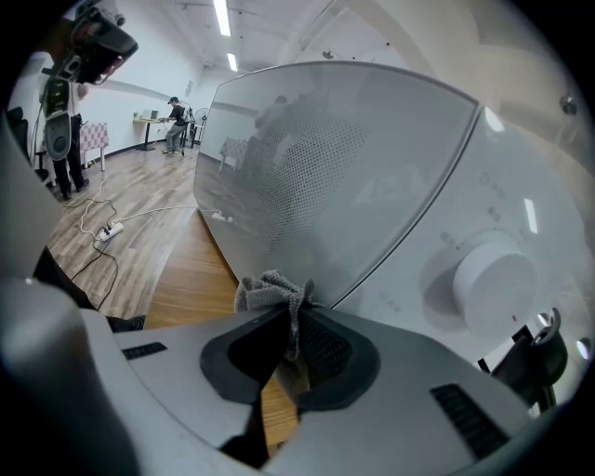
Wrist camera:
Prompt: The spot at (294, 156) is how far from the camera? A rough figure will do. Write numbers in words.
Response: Eleven centimetres.

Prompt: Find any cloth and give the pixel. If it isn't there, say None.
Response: (270, 290)

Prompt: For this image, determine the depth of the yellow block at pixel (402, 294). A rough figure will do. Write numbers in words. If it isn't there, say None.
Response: None

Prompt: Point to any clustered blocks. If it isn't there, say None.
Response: None

